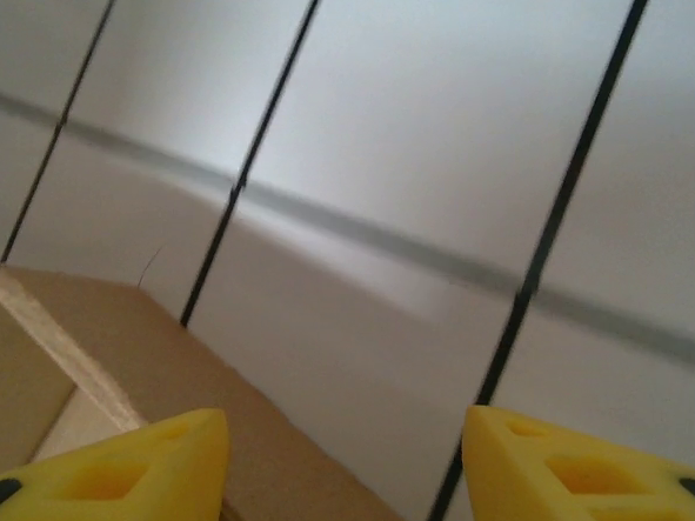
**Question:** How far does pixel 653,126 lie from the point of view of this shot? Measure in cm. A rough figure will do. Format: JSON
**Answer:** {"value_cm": 12}

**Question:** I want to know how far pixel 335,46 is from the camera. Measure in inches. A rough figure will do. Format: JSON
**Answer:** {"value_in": 6}

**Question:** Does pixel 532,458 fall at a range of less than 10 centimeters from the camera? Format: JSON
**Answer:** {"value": true}

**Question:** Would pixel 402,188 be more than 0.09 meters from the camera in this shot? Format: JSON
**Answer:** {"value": true}

